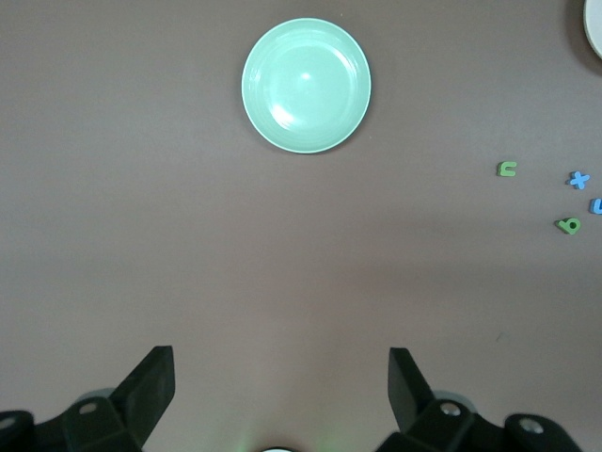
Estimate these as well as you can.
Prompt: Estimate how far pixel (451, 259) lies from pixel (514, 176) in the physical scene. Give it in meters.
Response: Roughly 0.168 meters in a straight line.

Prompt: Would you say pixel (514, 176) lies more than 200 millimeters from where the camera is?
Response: Yes

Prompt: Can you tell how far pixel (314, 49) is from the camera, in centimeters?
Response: Approximately 57.0 centimeters.

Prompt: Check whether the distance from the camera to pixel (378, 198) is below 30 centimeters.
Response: No

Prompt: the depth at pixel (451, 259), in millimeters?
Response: Depth: 619 millimeters.

